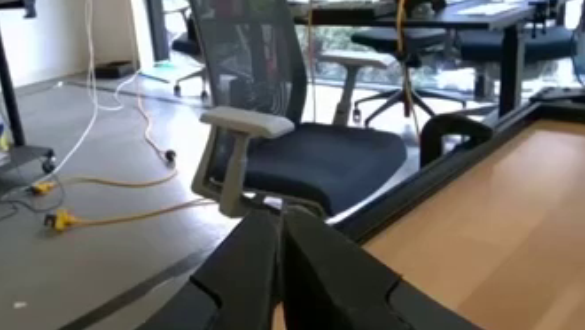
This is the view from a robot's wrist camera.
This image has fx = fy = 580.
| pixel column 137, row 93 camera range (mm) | 4482 |
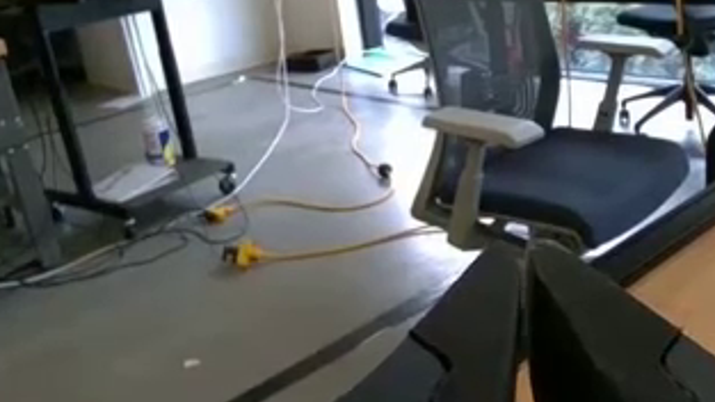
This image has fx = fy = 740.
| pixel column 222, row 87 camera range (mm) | 5139 |
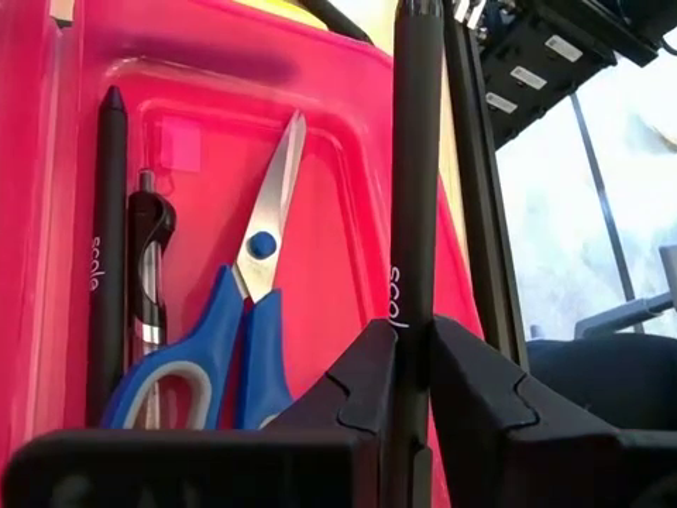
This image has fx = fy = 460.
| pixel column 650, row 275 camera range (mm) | 2042 |
